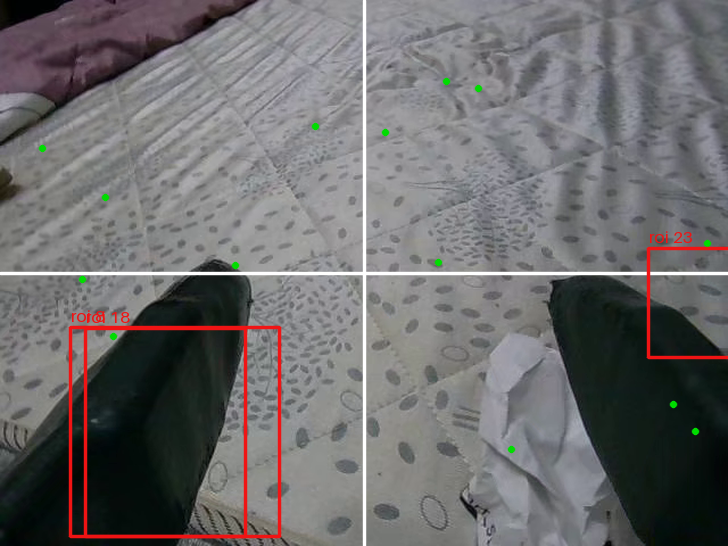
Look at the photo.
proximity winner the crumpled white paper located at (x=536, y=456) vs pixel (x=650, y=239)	the crumpled white paper located at (x=536, y=456)
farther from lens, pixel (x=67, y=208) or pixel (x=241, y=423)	pixel (x=67, y=208)
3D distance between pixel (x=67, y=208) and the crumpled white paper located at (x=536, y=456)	37 cm
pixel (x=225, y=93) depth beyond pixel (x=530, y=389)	33 cm
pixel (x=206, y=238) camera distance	30 cm
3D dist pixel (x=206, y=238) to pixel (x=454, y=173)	17 cm
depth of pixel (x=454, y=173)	31 cm
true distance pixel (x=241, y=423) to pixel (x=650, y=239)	22 cm
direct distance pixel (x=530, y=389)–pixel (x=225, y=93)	44 cm
